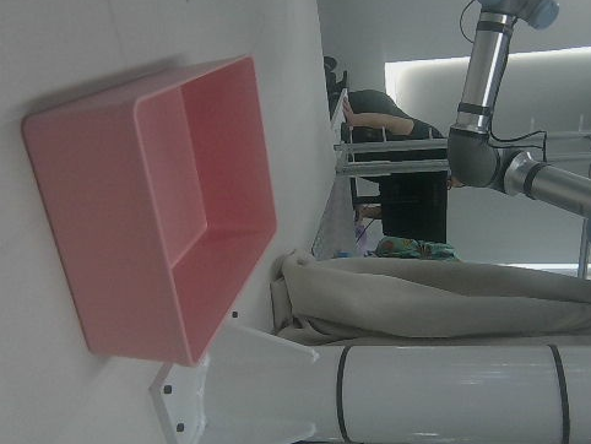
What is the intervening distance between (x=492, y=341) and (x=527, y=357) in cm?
38.8

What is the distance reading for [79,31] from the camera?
53.8 cm

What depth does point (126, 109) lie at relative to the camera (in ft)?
1.399

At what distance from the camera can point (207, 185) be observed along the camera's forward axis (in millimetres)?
784

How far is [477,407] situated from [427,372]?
0.070 metres

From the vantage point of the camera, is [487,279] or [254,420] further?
[487,279]

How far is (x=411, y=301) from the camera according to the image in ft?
3.472

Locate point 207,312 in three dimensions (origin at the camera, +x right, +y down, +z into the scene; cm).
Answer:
(-9.0, 9.3, 58.8)

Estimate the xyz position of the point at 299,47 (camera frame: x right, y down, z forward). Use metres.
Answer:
(0.011, -0.445, 1.445)

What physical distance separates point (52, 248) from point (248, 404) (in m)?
0.336

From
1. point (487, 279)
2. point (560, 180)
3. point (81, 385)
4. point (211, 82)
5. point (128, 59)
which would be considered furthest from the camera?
point (560, 180)

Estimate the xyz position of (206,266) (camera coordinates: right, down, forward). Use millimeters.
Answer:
(-107, 54, 691)

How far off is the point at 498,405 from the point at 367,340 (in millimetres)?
447

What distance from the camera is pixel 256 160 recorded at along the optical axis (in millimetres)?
753

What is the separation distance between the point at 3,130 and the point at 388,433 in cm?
52.5

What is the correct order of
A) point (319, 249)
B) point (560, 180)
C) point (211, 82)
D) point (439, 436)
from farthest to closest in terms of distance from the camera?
point (319, 249) > point (560, 180) > point (211, 82) > point (439, 436)

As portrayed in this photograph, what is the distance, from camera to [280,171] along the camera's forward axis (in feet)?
3.984

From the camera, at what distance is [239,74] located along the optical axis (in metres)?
0.710

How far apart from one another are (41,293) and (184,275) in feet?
0.705

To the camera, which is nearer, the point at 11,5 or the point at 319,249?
the point at 11,5

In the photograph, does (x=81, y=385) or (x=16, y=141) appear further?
(x=81, y=385)

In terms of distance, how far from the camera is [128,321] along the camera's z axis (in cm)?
50.5

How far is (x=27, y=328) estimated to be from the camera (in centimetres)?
45.7
